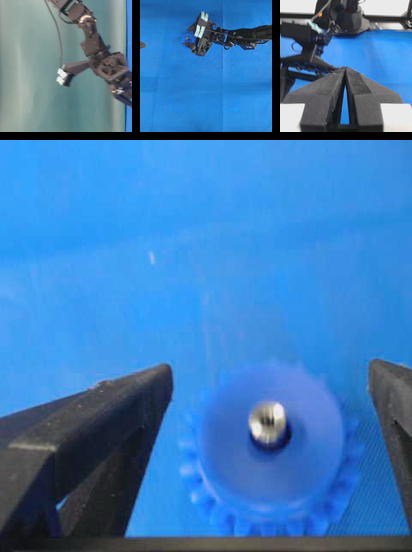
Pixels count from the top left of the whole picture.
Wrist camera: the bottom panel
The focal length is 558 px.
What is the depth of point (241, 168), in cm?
28.3
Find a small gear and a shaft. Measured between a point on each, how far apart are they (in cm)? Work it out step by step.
Small gear: at (270, 453), depth ≈ 17.6 cm
Shaft: at (267, 422), depth ≈ 17.7 cm
Offset in the image plane ≈ 1.0 cm
Depth offset = 17.7 - 17.6 = 0.1 cm
Distance = sqrt(offset in the image plane^2 + depth offset^2) = sqrt(1.0^2 + 0.1^2) = 1.0 cm
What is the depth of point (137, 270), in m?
0.258
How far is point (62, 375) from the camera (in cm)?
23.6
